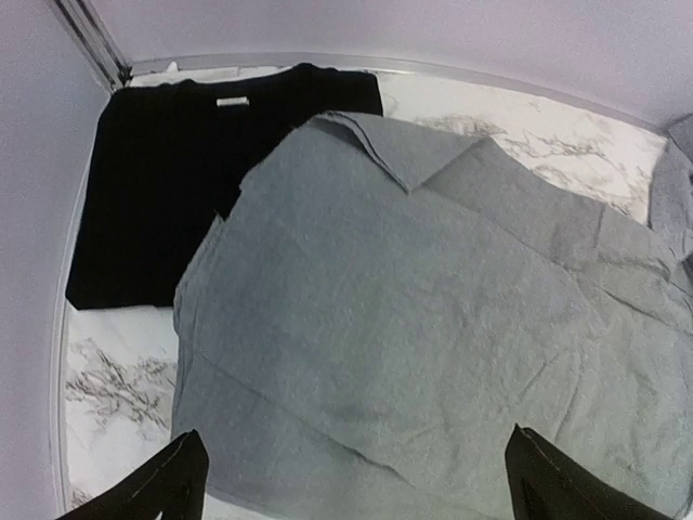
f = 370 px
Which has the lower depth value, the spot at x=261, y=484 or the spot at x=435, y=234? -> Going with the spot at x=261, y=484.
How far is the spot at x=454, y=468 from where the picture was taken? Roughly is fine. -> About 274 mm from the camera.
Depth reading at the spot at x=252, y=298? Roughly is fine. -> Somewhere near 287 mm.
